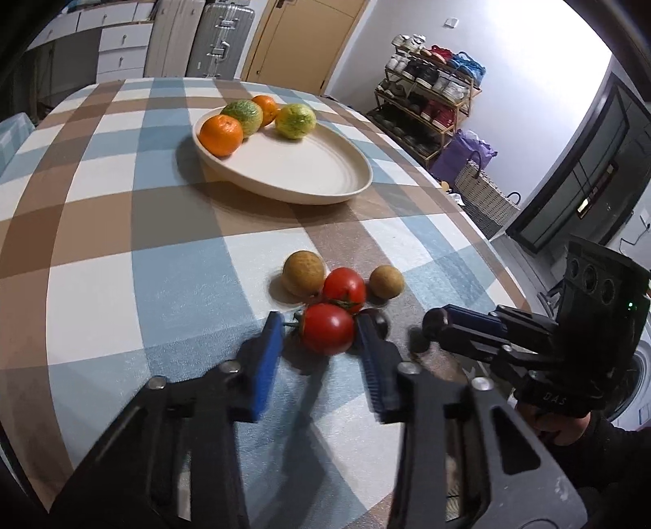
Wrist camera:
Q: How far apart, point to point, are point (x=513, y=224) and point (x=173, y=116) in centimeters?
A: 325.2 centimetres
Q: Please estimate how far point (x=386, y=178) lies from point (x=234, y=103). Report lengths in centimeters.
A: 29.0 centimetres
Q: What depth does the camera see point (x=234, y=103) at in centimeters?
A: 27.7 centimetres
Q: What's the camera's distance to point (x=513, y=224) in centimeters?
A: 231.7 centimetres
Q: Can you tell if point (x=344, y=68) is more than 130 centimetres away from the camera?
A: yes
